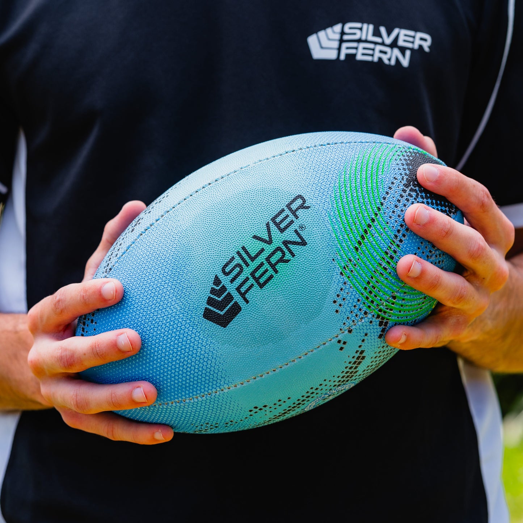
**Report the depth value at the blue rugby ball at 268,281. No need to be exact. Spell it out.**
Fifty-five centimetres

**Report the depth value at the point at 278,48. No need to be exact. Spell it out.**
Sixty-eight centimetres

**Report the depth value at the point at 169,17. No need to be exact. Spell it out.**
Sixty-six centimetres

**Report the depth value at the point at 49,198. No need to be exact. Spell it out.**
Sixty-nine centimetres

